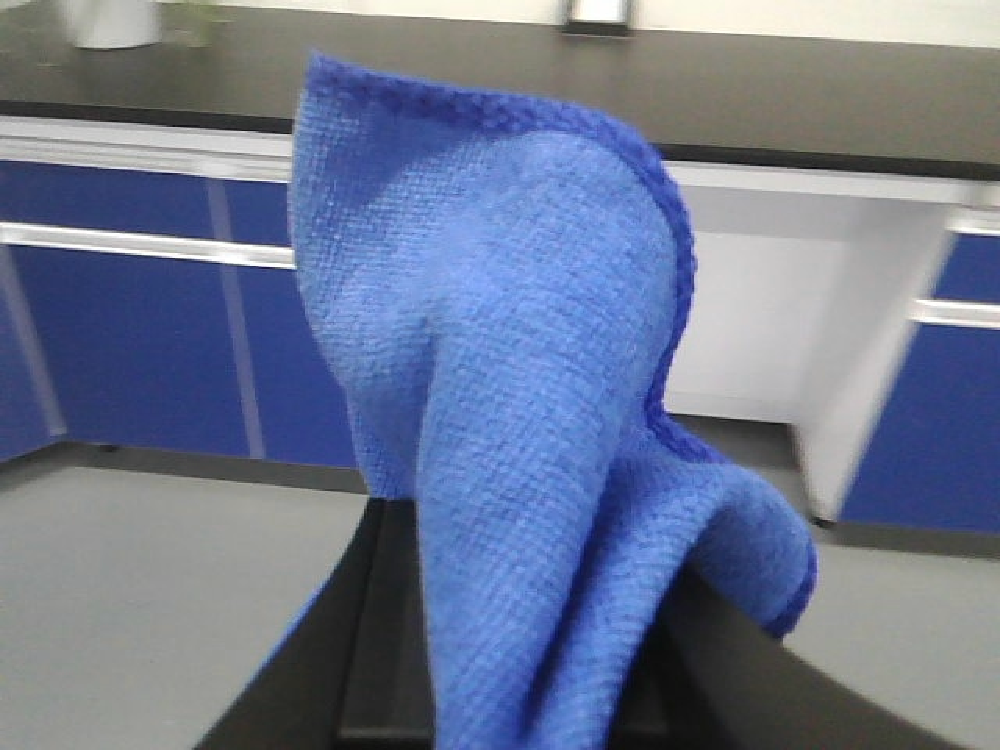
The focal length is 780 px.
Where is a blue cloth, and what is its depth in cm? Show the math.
Pixel: (491, 241)
Opposite edges: (457, 89), (629, 662)
Size in pixels = √((629 − 457)² + (662 − 89)²) = 598 px
Real size ≈ 7.5 cm
Distance from the camera = focal length × real size / size in pixels = 780 × 7.5 / 598 = 9.8 cm
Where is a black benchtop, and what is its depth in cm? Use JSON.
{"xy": [713, 97], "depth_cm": 120.6}
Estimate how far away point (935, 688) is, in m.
1.205
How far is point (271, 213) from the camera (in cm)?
117.9
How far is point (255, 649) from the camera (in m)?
1.235
